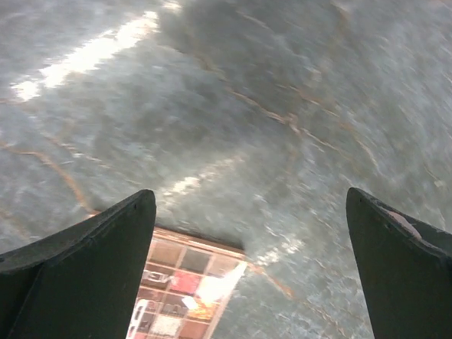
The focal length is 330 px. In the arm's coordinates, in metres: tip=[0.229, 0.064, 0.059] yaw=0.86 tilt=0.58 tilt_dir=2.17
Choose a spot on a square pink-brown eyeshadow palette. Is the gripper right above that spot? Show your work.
Square pink-brown eyeshadow palette: at (194, 268)
Spot straight below the gripper: (235, 159)
Gap right in the image ≈ -0.027 m
Gap up in the image ≈ -0.072 m
Image right, in the arm's axes = (cos(yaw), sin(yaw)) = (cos(0.86), sin(0.86)) = (0.652, 0.758)
Image up, in the arm's axes = (-sin(yaw), cos(yaw)) = (-0.758, 0.652)
Move = gap right × image right + gap up × image up = -0.027 × (0.652, 0.758) + (-0.072) × (-0.758, 0.652) = (0.037, -0.067) m
Goal = tip + move = (0.229, 0.064) + (0.037, -0.067) = (0.266, -0.003) m
Length of the move = √(0.037² + (-0.067)²) = 0.077 m
Lined up (within 0.02 m)? 0.077 ≥ 0.02, so no
